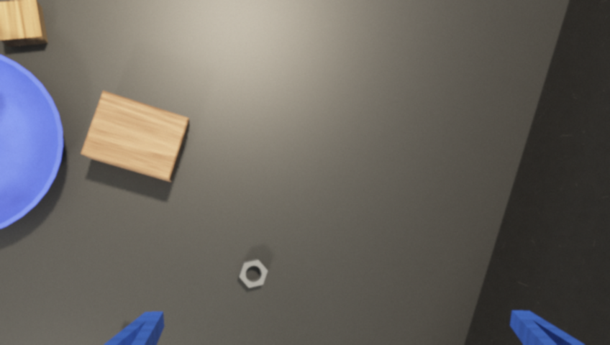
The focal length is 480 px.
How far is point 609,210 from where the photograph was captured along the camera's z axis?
0.439 m

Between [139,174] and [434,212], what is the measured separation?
24.7cm

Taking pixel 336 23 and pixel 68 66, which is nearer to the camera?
pixel 68 66

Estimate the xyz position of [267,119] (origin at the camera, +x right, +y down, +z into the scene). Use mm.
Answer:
(-30, -43, 392)

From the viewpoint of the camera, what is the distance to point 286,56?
0.400 meters

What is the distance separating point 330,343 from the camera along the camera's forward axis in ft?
1.280

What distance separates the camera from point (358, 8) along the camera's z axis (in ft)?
1.368

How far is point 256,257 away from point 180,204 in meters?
0.073

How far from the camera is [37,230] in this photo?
34.9 cm

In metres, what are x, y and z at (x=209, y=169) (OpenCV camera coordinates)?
(-0.075, -0.003, 0.379)

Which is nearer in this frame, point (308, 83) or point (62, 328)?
point (62, 328)

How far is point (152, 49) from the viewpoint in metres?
0.377

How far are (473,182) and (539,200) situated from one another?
0.507 feet

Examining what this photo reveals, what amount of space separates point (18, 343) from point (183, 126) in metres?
0.194

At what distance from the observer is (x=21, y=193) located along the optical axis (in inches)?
13.33

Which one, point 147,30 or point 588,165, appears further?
point 588,165

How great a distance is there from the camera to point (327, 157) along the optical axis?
0.401m
